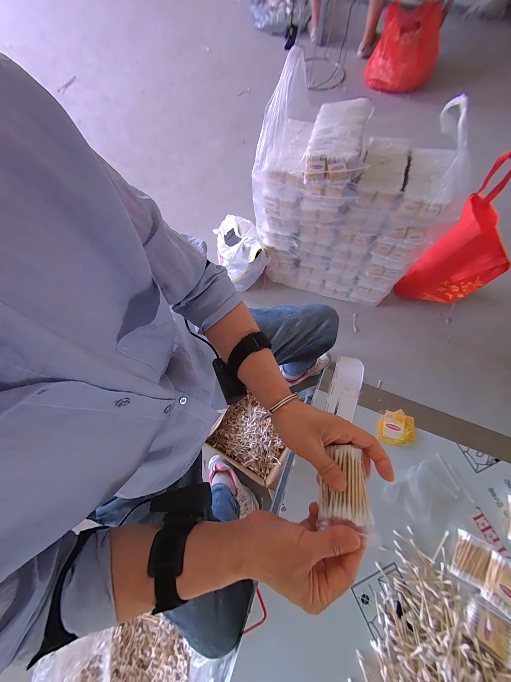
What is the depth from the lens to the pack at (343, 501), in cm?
26.5
